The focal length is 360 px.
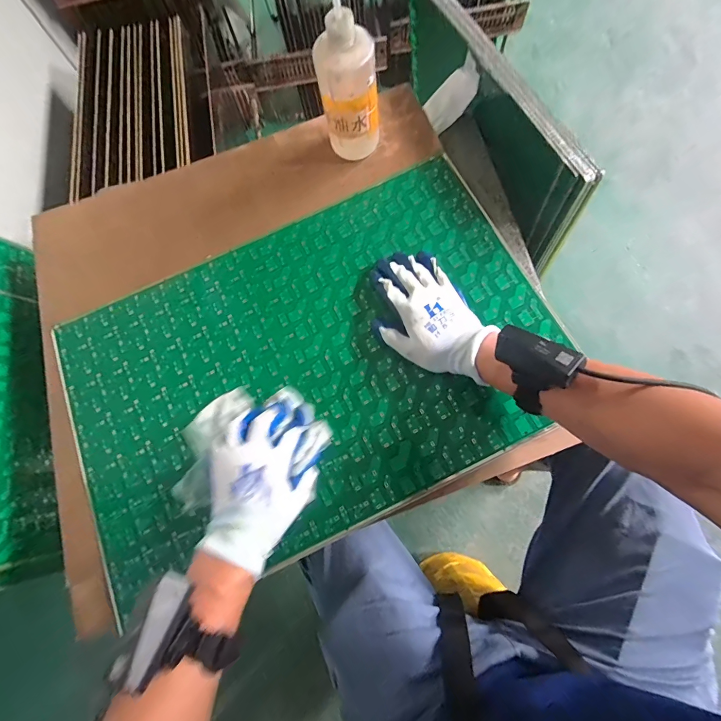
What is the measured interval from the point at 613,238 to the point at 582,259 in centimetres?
11.1

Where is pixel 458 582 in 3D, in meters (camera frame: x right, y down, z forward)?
(0.178, 0.403, 0.645)

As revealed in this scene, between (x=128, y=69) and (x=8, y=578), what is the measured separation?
1.009m

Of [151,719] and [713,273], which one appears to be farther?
[713,273]

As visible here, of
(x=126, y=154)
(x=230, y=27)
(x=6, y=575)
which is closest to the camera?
(x=6, y=575)

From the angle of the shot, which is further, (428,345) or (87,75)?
(87,75)

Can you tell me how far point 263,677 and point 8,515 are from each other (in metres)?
0.693

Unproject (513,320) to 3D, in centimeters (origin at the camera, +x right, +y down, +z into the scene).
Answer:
(19.6, -5.1, 45.5)

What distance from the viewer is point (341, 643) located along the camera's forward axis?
420 mm

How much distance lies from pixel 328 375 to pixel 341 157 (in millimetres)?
340

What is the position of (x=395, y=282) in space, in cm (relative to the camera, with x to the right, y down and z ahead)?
(4.4, -9.9, 45.3)

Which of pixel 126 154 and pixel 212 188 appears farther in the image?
pixel 126 154

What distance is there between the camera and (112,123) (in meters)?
0.758

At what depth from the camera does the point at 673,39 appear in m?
1.310

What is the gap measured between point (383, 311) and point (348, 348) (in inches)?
2.61

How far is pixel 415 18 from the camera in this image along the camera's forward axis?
0.591 metres

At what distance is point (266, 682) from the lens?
84.5cm

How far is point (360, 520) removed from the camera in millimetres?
401

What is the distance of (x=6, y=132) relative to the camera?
759 mm

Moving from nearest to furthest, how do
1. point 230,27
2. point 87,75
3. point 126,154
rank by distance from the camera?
point 126,154
point 87,75
point 230,27

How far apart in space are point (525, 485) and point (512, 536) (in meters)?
0.126

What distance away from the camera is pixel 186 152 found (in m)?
0.721

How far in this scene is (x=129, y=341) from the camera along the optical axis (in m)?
0.476
